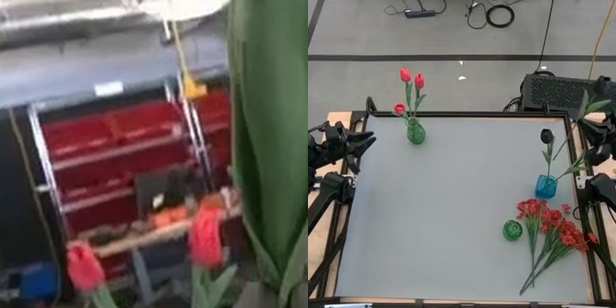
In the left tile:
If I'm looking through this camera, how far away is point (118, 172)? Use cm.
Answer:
Around 442 cm.
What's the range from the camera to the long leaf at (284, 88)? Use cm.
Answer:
Around 9 cm.
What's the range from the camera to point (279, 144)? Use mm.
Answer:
Around 93 mm.
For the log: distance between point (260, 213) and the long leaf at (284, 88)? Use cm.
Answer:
Around 2 cm.
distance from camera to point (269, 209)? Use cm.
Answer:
Around 9 cm.
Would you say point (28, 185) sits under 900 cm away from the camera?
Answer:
Yep.
